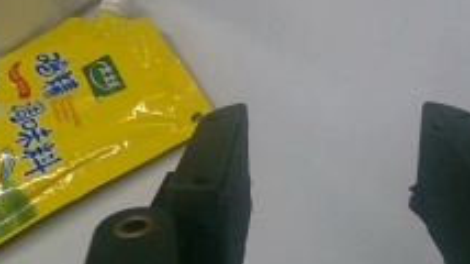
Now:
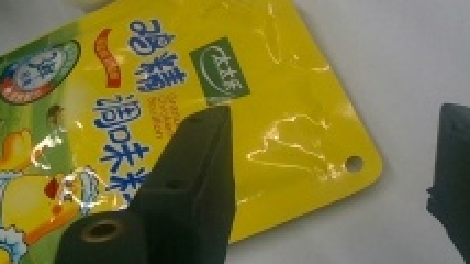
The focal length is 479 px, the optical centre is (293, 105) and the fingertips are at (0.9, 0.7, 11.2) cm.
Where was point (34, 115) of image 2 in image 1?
out of view
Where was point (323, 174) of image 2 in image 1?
[175, 127]
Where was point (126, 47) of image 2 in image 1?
[33, 72]
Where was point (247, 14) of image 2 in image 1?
[122, 38]
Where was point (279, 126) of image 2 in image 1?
[145, 103]
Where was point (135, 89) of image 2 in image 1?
[40, 96]
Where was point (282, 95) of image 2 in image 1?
[148, 85]
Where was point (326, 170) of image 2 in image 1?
[177, 124]
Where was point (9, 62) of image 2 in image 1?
out of view
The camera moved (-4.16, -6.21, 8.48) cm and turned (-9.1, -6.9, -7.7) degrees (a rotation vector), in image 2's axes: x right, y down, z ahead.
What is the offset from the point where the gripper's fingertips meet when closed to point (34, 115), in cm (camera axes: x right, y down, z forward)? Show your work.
Match in image 1: out of view, so can't triangulate
Estimated depth: about 20.7 cm
Right of the camera = (x - centre x) * depth / focal length = (34 - 293) * 20.7 / 479 = -11.2 cm
Down from the camera = (y - centre y) * depth / focal length = (115 - 105) * 20.7 / 479 = 0.4 cm
From the fingertips = (right, down, depth) - fingertips = (-11.2, 0.4, 20.7) - (0.9, 0.7, 11.2) = (-12.1, -0.3, 9.5) cm
If I closed now, would that point be between the fingertips? no
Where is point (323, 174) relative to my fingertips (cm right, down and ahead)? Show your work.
Match in image 1: (175, 127)
Lens distortion: small
With the camera's turn undone = (175, 127) rotated by (9.1, 6.9, 7.7) degrees = (237, 39)
Parallax in y = 39 - 174 = -135 px
Pixels from centre = 39 - 105 = -66 px
Depth = (focal length * move down - pixels from centre * move ahead) / parallax = (479 * (-6.21) - (-66) * 8.48) / (-135) = (-2974.59 - (-559.68)) / (-135) = -2414.91 / (-135) = 17.9 cm
Right of the camera = (x - centre x) * depth / focal length = (323 - 293) * 17.9 / 479 = 1.1 cm
Down from the camera = (y - centre y) * depth / focal length = (174 - 105) * 17.9 / 479 = 2.6 cm
From the fingertips = (right, down, depth) - fingertips = (1.1, 2.6, 17.9) - (0.9, 0.7, 11.2) = (0.2, 1.9, 6.7) cm
If I closed now, would that point be between the fingertips? no
